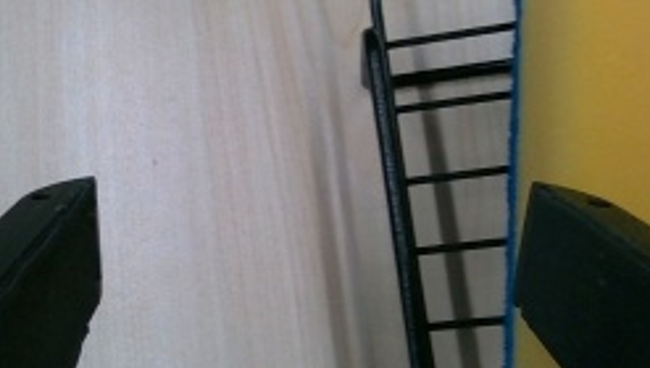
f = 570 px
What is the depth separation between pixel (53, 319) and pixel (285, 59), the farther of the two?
About 11.1 cm
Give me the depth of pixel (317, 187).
About 17.7 cm
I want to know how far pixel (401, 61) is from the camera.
About 18.1 cm
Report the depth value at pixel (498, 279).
About 17.2 cm
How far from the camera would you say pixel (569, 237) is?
About 8.4 cm
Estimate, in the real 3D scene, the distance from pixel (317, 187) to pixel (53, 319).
About 11.1 cm
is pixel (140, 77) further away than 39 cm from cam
No
